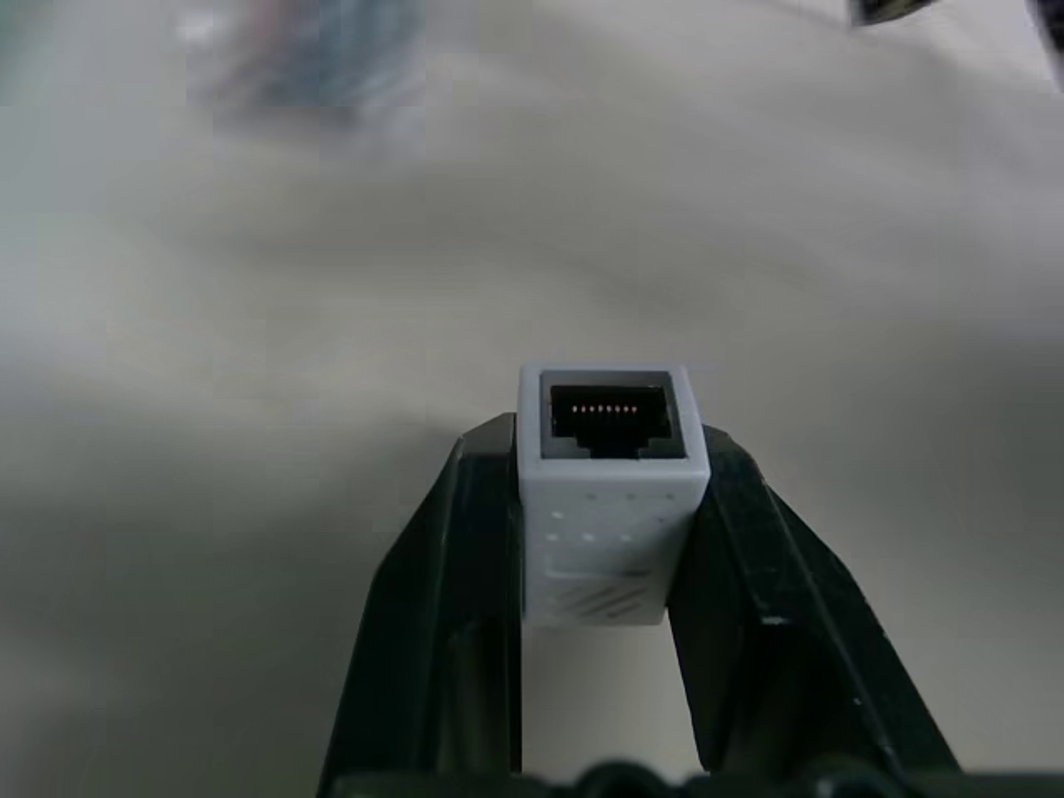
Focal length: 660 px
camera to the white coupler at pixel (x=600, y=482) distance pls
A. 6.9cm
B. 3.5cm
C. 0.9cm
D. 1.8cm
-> A.
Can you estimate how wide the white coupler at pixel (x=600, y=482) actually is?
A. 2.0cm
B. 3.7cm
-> A.
